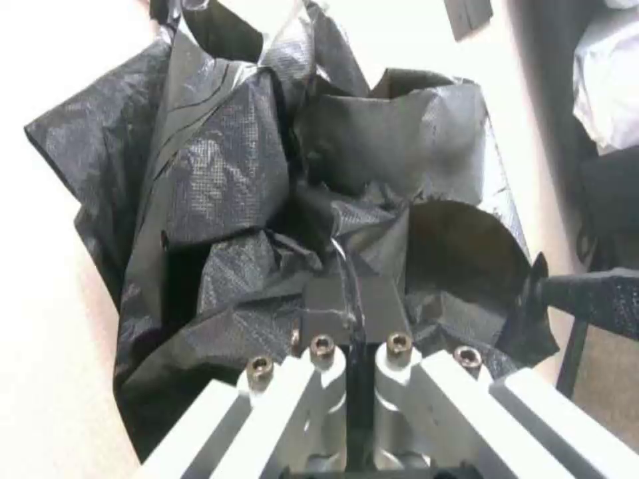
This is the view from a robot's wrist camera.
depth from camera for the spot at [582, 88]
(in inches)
22.4 in
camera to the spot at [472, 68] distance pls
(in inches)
19.4 in
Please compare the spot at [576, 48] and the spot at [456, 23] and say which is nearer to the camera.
The spot at [456, 23]
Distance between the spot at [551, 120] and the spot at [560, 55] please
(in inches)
3.4 in
